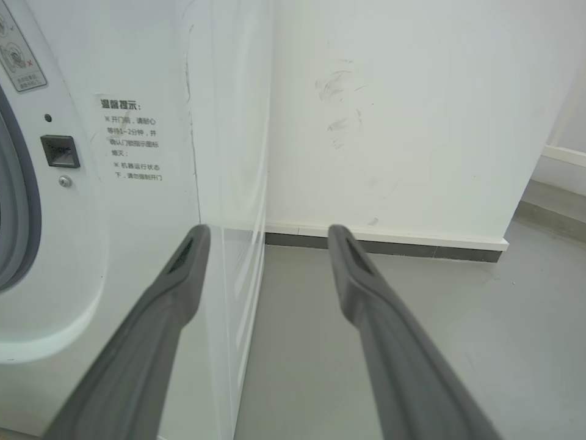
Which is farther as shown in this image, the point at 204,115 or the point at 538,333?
the point at 538,333

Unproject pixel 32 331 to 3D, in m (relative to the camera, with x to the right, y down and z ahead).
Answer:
(-0.282, 0.122, 0.295)

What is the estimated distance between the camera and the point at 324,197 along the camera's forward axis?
865mm

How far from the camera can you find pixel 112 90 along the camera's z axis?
0.151 metres

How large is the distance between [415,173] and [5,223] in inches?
32.30

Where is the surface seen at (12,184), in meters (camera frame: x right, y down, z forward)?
(-0.211, -0.027, 0.202)

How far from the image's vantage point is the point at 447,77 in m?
0.702

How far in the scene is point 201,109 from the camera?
176 mm

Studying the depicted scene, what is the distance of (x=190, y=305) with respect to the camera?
8.6 centimetres

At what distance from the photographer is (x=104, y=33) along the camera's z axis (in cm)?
13.8

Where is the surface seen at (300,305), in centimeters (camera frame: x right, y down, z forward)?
(1.7, 20.9, 74.1)

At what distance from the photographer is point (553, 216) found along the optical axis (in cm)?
114.5

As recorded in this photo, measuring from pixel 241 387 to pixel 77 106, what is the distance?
0.500 metres

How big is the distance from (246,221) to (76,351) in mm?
242

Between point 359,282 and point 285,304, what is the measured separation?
67.9 cm

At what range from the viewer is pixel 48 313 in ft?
0.917

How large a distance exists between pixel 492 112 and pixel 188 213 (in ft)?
2.634

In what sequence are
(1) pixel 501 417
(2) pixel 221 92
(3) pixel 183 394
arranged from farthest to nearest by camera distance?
(1) pixel 501 417, (3) pixel 183 394, (2) pixel 221 92

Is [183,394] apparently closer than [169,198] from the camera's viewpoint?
No

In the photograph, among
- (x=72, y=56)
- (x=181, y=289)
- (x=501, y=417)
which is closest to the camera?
(x=181, y=289)

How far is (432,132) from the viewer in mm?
763

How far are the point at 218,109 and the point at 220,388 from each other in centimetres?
29.1

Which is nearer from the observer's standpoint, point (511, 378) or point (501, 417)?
point (501, 417)
